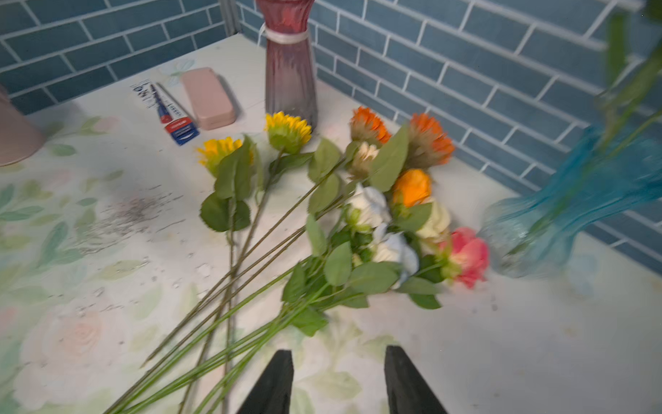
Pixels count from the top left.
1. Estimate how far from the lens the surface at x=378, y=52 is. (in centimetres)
51 centimetres
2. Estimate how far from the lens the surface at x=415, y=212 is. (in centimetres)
36 centimetres
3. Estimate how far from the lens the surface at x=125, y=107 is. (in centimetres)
51 centimetres
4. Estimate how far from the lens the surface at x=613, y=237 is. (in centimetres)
41 centimetres
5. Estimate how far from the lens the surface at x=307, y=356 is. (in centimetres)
29 centimetres
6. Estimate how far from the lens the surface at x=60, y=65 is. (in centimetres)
51 centimetres
